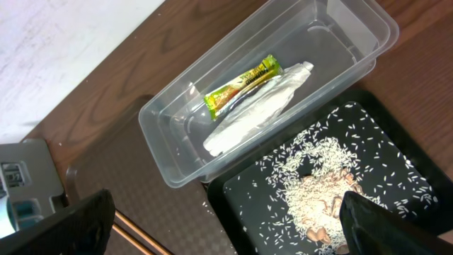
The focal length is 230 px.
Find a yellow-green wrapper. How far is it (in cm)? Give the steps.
Position in the image: (222, 98)
Edge pixels: (208, 109), (276, 60)
Size in the image = √((276 - 208)² + (109 - 60)²) = 84 px
True size ≈ 13.2 cm
Depth = focal length · true size / size in the image = 230 · 13.2 / 84 = 36.1 cm
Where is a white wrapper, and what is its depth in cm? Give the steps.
Position in the image: (262, 107)
Edge pixels: (207, 150), (313, 67)
Size in the image = √((313 - 207)² + (150 - 67)²) = 135 px
True size ≈ 20.1 cm
Depth = focal length · true size / size in the image = 230 · 20.1 / 135 = 34.2 cm
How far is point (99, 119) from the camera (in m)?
0.51
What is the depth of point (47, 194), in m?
0.50
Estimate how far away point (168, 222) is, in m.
0.41
